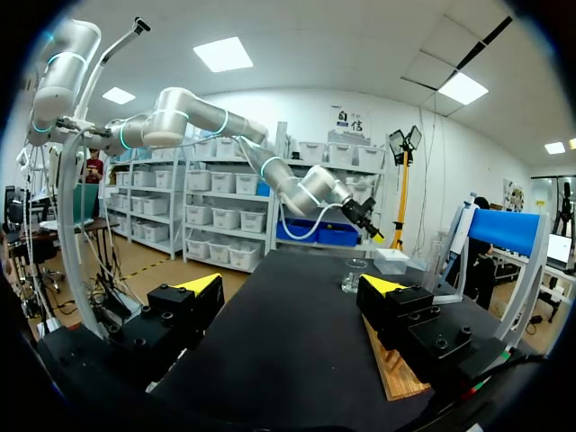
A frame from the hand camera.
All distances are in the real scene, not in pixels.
**Could you work out the distance between pixel 430,215 and pixel 439,112? No need to be exact.**
About 172 cm apart.

**Does pixel 439,112 sit beyond the 100 cm mark from the camera? Answer yes or no.**
yes

**Say the depth of pixel 360,253. No need to be exact.**
The depth is 233 cm.

**what depth is pixel 425,188 at
No need to be exact.**
It's about 224 cm away.

